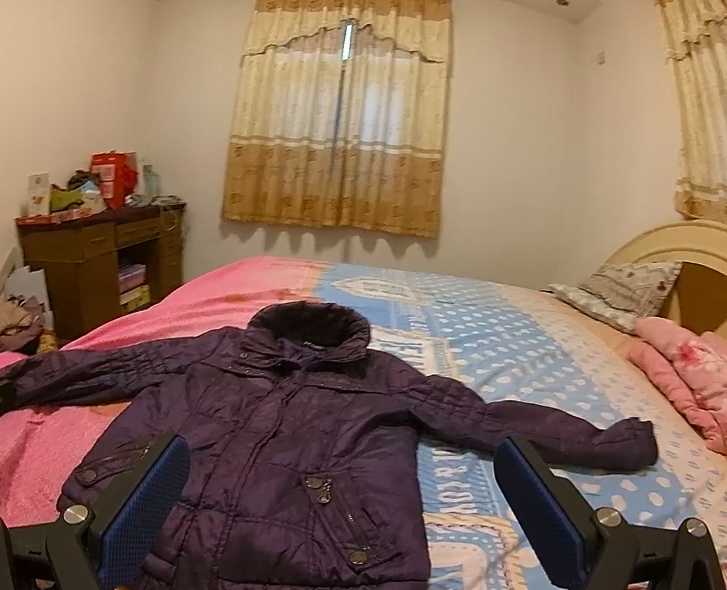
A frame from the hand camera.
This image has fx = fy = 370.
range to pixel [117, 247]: 1.55m
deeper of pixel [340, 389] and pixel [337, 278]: pixel [337, 278]
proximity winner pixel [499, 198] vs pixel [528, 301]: pixel [528, 301]
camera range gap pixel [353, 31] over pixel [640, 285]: 0.71m
